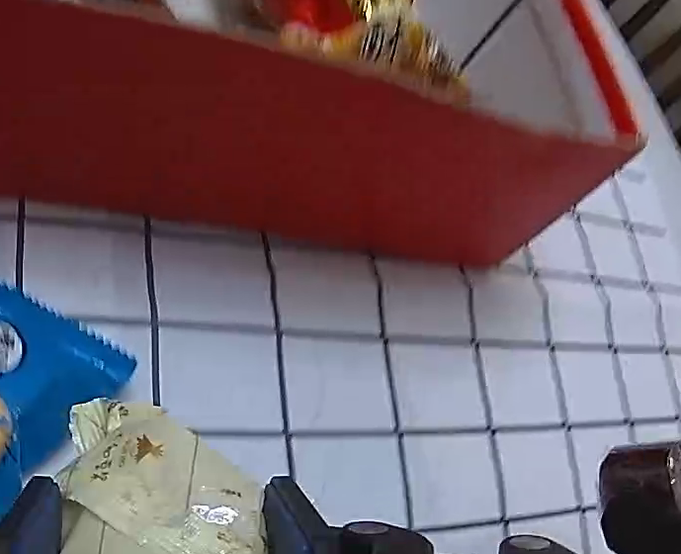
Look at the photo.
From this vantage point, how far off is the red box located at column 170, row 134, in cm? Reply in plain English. I'd say 22.0 cm.
